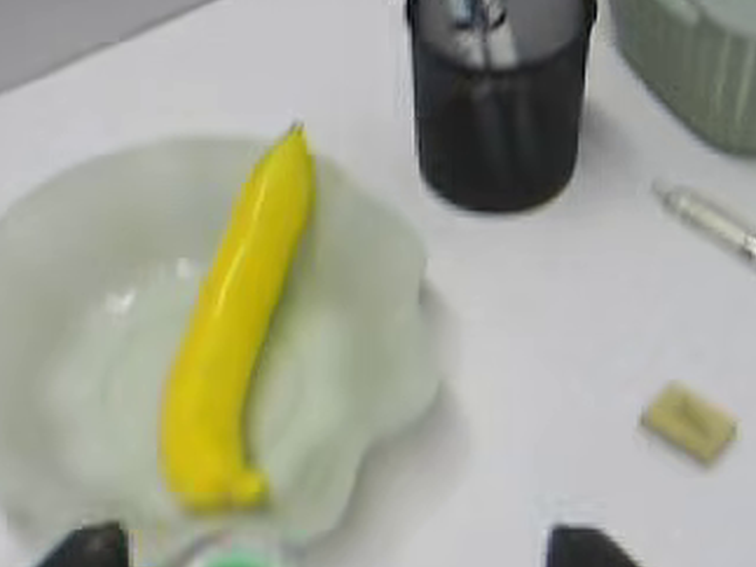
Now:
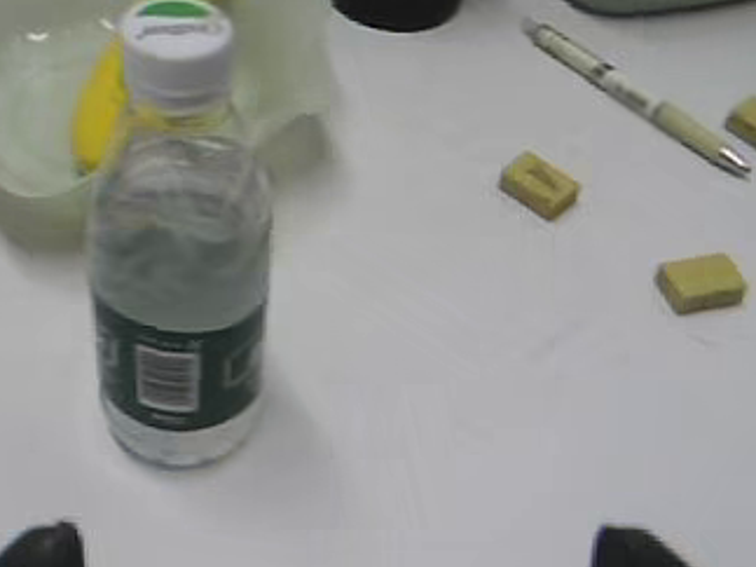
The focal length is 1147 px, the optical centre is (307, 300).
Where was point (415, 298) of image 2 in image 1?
out of view
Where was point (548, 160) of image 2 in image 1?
[698, 393]
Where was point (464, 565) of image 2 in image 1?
out of view
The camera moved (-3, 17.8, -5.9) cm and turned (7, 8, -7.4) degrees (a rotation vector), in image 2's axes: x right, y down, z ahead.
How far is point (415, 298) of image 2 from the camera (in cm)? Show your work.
Match in image 1: out of view, so can't triangulate
Depth by eye ≈ 48.5 cm
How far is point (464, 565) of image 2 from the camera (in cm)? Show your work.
Match in image 1: out of view, so can't triangulate
Depth by eye ≈ 40.0 cm
